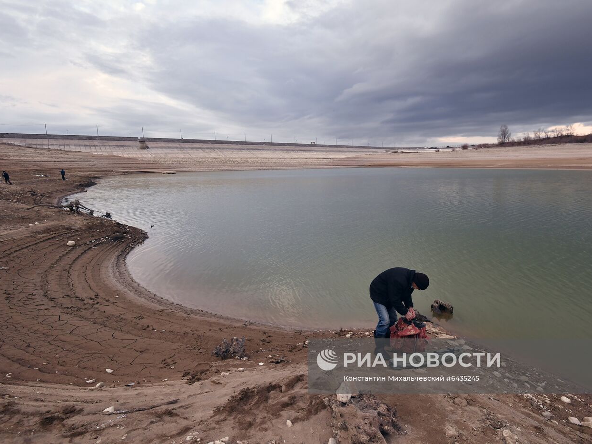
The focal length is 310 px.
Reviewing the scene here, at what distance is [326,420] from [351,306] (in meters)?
5.11

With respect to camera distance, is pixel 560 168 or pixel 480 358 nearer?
pixel 480 358

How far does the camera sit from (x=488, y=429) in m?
3.76

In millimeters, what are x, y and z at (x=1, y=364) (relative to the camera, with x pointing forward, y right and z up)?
(5311, -4907, -2388)

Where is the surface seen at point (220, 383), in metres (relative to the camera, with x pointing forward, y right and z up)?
(4.90, -1.20, -2.56)

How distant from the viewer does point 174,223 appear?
19418 mm

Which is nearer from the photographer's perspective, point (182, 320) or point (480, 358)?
point (480, 358)

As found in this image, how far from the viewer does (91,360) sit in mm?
5707

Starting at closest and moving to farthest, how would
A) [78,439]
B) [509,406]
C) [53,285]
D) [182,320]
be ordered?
[78,439] → [509,406] → [182,320] → [53,285]

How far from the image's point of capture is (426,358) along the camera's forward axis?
216 inches

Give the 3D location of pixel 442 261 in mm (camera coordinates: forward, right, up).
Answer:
(11781, 5774, -1536)

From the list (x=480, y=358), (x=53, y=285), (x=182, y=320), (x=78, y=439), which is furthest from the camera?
(x=53, y=285)

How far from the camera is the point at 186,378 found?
203 inches

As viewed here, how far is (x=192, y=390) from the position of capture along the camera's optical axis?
4.69m

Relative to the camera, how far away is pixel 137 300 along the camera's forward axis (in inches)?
352

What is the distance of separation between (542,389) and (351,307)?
453 centimetres

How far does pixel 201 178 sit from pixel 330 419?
5292 cm

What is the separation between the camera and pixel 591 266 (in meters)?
10.5

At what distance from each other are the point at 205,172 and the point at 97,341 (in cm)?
6274

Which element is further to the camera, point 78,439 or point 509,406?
point 509,406

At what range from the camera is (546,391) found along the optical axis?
16.1ft

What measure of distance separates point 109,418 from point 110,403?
38cm

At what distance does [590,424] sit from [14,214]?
21.6m
